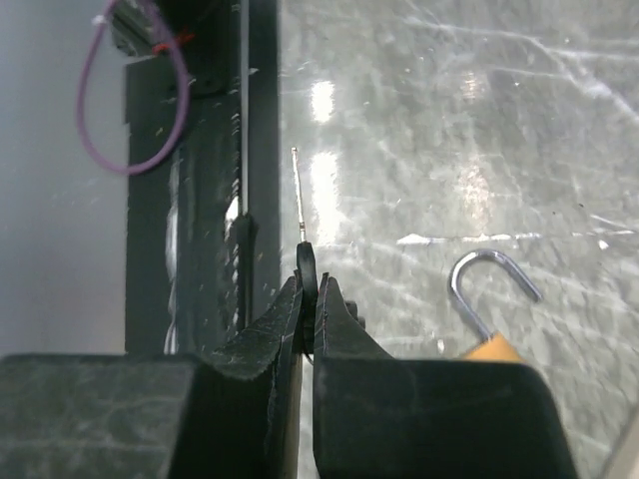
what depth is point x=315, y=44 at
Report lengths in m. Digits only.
0.364
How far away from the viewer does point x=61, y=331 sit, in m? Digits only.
0.391
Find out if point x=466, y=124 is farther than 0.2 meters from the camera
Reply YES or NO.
YES
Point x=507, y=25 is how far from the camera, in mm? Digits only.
324
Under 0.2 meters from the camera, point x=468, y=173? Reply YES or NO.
NO
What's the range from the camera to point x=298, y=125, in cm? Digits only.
35.9
